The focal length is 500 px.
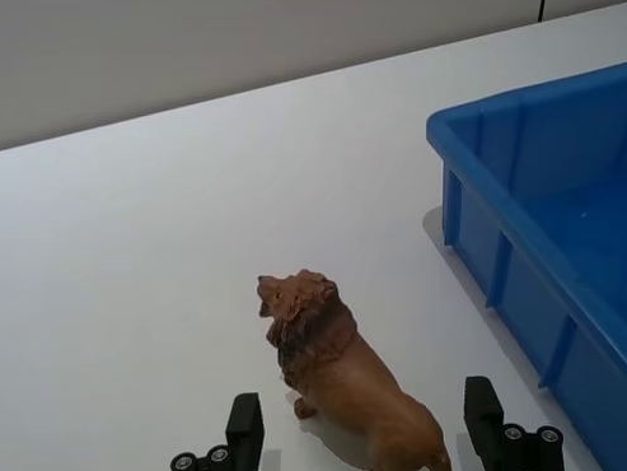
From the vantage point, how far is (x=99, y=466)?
0.679ft

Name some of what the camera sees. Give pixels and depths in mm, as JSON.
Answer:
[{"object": "small plastic lion doll", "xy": [345, 393], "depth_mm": 156}]

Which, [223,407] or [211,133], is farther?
[211,133]

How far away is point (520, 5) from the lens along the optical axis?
1.525 ft

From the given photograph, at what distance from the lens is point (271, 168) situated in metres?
0.337

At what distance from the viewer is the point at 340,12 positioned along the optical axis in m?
0.424

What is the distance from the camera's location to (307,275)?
168 mm

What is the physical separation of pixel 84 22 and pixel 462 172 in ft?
1.040

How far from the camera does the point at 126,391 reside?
0.759ft

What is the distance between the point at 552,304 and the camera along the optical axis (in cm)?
17.4

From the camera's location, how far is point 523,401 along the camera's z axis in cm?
20.9

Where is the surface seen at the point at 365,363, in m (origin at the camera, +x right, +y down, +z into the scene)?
(0.017, 0.041, 0.160)

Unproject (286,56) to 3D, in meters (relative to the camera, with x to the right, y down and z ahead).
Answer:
(-0.023, -0.154, 0.433)

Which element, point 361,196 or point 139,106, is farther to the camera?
point 139,106

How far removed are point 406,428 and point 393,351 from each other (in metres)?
0.085

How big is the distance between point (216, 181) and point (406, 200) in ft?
0.407

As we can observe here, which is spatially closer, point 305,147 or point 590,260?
point 590,260

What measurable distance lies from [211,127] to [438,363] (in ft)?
0.804
